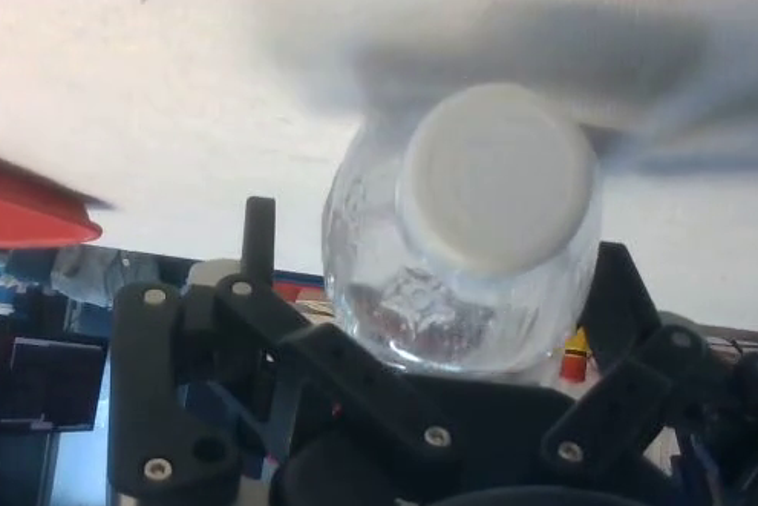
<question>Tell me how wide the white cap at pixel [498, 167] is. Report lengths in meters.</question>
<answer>About 0.031 meters.</answer>
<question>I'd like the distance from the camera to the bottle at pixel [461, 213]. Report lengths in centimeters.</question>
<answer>About 15.5 centimeters.</answer>
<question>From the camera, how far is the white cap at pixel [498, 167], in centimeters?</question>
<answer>About 15.5 centimeters.</answer>
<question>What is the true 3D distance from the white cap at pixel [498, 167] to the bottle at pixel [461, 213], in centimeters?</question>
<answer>About 1.0 centimeters.</answer>
